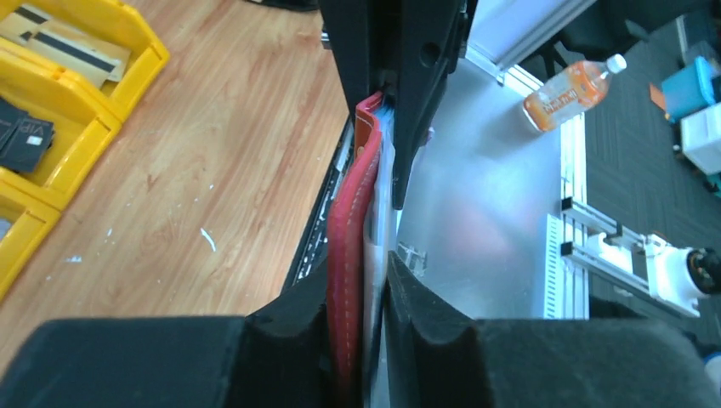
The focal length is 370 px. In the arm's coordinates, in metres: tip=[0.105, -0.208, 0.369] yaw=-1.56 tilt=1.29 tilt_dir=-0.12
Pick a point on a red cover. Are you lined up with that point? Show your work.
Red cover: pixel (343, 292)
Going straight down, the gripper lands at: (246, 319)
Offset right in the picture ≈ -0.025 m (as if seen from straight overhead; perspective puts the point's pixel right of the landing spot)
Offset up in the picture ≈ -0.024 m (as if seen from straight overhead; perspective puts the point's pixel above the landing spot)
Picture right, in the arm's axes = (cos(yaw), sin(yaw)) = (cos(-1.56), sin(-1.56)) = (0.011, -1.000)
Picture up, in the arm's axes = (-sin(yaw), cos(yaw)) = (1.000, 0.011)
Move = offset right · picture right + offset up · picture up = -0.025 · (0.011, -1.000) + (-0.024) · (1.000, 0.011) = (-0.024, 0.025) m
Goal = tip + move = (0.105, -0.208) + (-0.024, 0.025) = (0.081, -0.183) m
Length of the move = √((-0.024)² + 0.025²) = 0.035 m
Lined up (within 0.02 m)? 0.035 ≥ 0.02, so no
